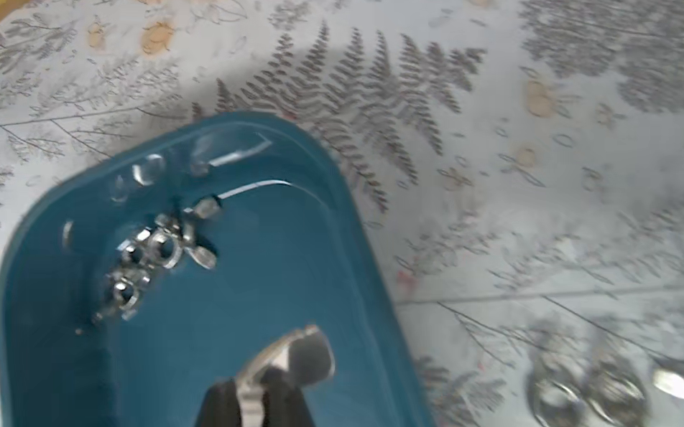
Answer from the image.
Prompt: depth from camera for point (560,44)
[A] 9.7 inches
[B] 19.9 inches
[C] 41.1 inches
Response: A

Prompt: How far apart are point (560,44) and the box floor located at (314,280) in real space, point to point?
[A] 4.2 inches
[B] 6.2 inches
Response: B

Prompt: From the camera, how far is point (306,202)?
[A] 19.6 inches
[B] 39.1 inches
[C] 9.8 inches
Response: C

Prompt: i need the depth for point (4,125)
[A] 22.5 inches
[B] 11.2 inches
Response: B

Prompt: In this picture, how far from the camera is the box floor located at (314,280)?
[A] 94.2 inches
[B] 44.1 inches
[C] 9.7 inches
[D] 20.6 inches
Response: C

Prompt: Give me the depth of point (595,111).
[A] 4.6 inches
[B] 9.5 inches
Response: B

